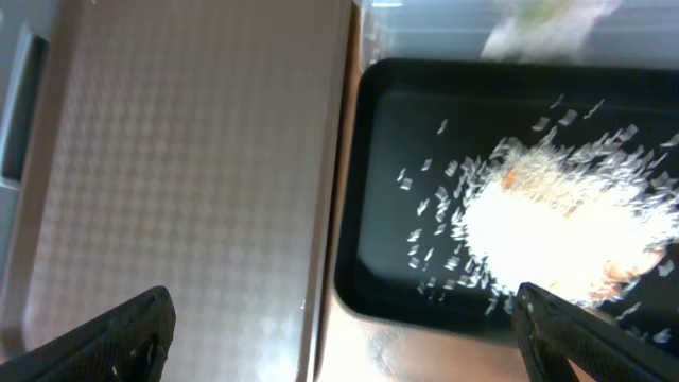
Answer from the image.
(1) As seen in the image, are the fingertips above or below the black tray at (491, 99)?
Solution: below
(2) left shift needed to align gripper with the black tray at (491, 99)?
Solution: no
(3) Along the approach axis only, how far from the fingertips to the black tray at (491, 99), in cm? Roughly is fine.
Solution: 20
